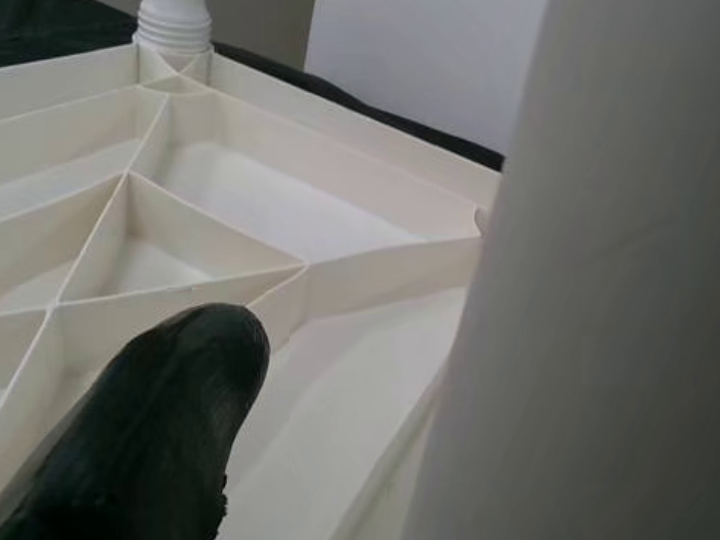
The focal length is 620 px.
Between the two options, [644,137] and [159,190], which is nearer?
[644,137]

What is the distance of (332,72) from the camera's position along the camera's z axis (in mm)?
552

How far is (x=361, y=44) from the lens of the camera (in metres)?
0.530

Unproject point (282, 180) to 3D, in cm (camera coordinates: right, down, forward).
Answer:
(-4.4, -5.1, 35.0)

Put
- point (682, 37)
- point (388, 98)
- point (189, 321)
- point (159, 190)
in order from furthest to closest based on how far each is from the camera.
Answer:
point (388, 98)
point (159, 190)
point (189, 321)
point (682, 37)

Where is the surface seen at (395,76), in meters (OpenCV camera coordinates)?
(0.031, -0.167, 0.526)

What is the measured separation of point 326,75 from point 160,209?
0.338 m

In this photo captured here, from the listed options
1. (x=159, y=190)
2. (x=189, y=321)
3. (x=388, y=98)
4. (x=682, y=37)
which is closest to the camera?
(x=682, y=37)

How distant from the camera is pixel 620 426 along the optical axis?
4.0cm

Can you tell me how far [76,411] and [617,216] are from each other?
6.0 centimetres

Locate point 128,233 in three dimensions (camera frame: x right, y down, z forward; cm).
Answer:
(-10.0, -1.6, 26.9)

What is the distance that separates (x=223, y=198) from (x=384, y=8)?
27.5cm

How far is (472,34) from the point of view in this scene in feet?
1.574

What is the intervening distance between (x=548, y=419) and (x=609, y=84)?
0.022 metres

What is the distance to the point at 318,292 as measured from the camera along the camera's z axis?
9.71 inches

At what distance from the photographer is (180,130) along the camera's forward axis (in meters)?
0.354

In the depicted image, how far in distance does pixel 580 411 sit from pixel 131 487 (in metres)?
0.045

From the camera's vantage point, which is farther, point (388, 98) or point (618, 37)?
point (388, 98)

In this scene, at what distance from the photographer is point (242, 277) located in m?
0.218

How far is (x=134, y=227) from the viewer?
0.878 feet

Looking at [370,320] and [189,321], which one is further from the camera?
[370,320]

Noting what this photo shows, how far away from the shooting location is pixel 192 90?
1.176 feet
